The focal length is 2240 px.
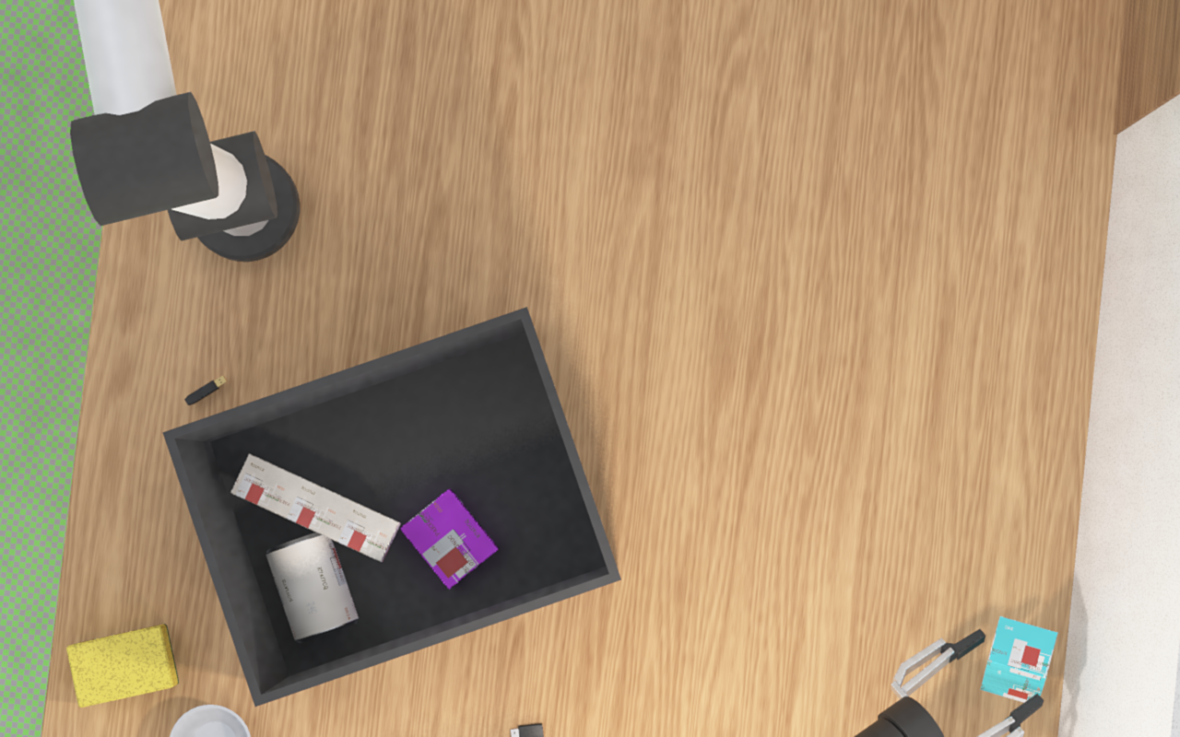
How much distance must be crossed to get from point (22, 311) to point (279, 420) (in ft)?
2.538

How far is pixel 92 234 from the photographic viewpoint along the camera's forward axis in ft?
10.366

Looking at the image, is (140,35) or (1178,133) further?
(1178,133)

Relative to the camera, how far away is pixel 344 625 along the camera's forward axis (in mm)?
2464

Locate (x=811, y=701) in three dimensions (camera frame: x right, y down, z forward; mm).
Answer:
(250, 376, 2527)

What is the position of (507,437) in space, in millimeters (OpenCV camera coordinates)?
(-94, 78, 2538)

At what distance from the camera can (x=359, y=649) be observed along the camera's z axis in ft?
8.288

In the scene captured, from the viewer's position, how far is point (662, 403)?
254.3 centimetres

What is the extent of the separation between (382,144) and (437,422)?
0.325 m

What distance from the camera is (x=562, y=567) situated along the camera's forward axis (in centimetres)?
253.1

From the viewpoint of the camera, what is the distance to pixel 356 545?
244.3cm

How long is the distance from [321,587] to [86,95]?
103.6cm

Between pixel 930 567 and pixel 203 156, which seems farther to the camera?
pixel 930 567

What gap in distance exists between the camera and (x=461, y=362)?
8.341 ft

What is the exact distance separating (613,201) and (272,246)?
39.0 centimetres

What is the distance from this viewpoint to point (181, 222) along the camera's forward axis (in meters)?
2.326

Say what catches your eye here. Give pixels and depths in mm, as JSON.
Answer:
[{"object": "can", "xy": [312, 587], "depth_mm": 2456}, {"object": "box", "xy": [449, 538], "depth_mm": 2505}]

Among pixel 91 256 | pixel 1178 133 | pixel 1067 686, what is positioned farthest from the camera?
pixel 91 256
